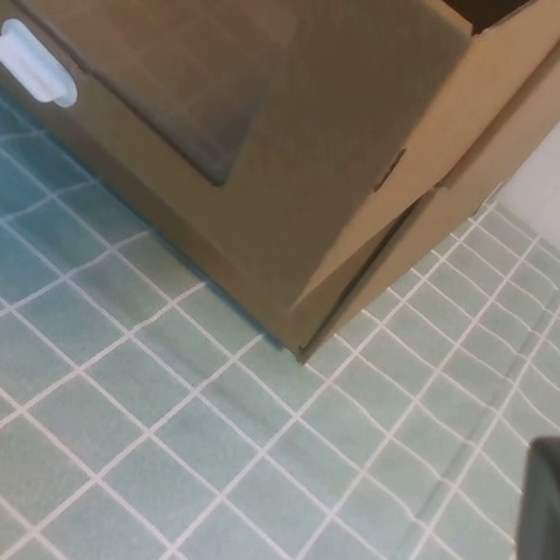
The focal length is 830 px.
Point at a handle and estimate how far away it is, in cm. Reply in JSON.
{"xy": [31, 65], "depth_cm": 30.0}
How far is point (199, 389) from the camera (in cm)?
44.3
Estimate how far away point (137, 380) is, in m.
0.429
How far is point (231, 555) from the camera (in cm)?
38.6
